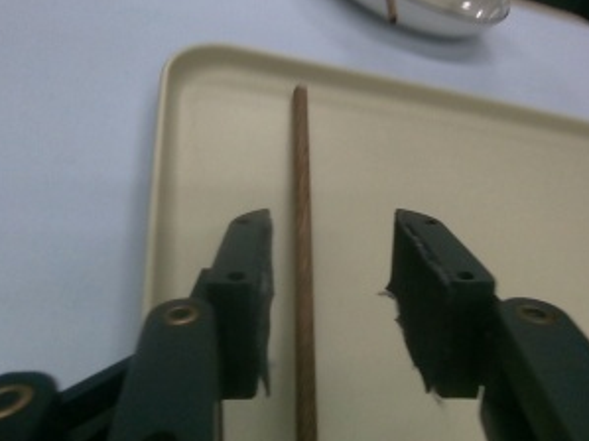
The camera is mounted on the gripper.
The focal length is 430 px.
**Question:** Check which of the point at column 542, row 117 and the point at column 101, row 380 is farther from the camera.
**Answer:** point at column 542, row 117

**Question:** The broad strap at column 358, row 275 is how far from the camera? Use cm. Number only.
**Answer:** not in this picture

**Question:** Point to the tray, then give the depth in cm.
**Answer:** column 513, row 180, 24.3 centimeters

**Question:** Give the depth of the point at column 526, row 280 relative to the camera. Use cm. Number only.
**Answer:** 19.6

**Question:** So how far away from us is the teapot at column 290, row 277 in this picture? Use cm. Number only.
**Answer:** not in view

